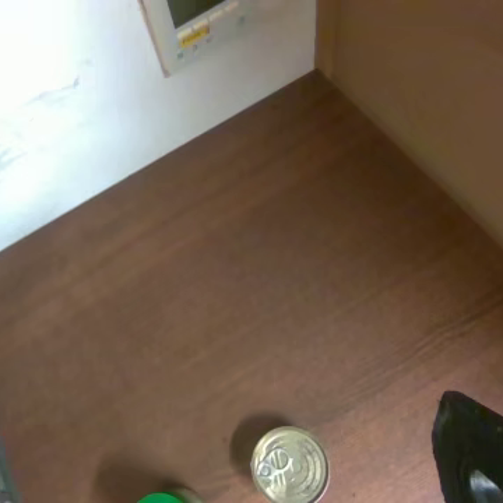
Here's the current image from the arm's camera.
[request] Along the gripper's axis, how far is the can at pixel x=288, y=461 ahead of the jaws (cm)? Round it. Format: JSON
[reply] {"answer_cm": 25}
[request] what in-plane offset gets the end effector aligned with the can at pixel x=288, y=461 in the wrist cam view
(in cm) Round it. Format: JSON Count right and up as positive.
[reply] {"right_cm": 8, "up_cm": -30}
